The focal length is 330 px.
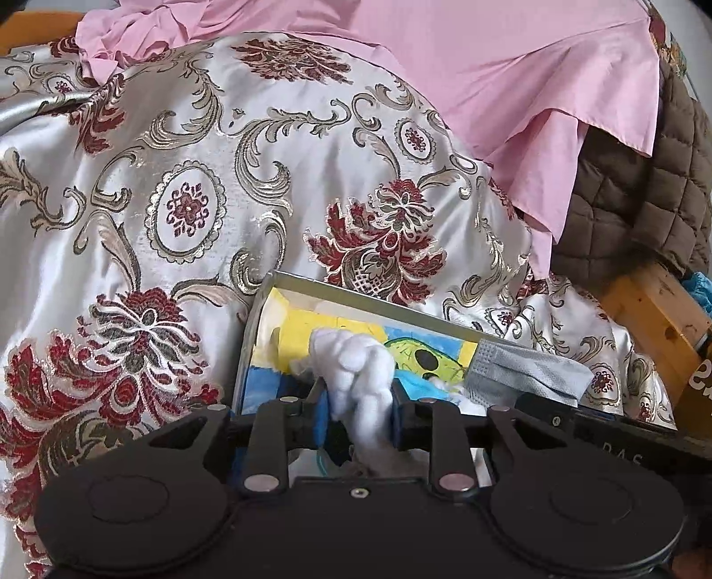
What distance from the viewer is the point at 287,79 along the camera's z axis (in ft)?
0.988

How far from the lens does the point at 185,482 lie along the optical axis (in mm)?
54

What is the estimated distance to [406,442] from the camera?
0.101m

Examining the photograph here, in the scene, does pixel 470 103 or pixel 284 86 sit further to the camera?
pixel 470 103

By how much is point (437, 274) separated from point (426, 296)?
28mm

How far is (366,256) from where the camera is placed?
333 millimetres

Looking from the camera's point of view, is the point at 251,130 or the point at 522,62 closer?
the point at 251,130

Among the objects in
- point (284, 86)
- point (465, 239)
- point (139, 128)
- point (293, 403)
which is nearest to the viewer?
point (293, 403)

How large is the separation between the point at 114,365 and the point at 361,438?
0.126m

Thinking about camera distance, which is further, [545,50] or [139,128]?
[545,50]

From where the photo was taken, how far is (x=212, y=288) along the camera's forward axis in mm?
221

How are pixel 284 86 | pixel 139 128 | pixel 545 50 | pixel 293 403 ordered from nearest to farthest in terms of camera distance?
1. pixel 293 403
2. pixel 139 128
3. pixel 284 86
4. pixel 545 50

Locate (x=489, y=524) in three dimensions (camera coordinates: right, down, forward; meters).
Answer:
(0.023, 0.039, 0.047)

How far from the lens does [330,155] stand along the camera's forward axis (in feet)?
1.000

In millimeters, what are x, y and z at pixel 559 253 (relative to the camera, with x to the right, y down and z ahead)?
(391, -107, 567)

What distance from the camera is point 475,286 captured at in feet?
1.305

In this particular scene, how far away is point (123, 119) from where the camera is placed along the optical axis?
217 millimetres

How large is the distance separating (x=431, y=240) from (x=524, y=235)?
21.5cm

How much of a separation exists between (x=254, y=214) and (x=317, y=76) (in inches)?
8.43

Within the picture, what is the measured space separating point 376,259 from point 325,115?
0.166 meters

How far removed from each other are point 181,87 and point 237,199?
14.7cm

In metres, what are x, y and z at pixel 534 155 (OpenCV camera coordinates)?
(0.316, -0.276, 0.501)

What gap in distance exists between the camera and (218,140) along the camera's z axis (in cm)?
24.1
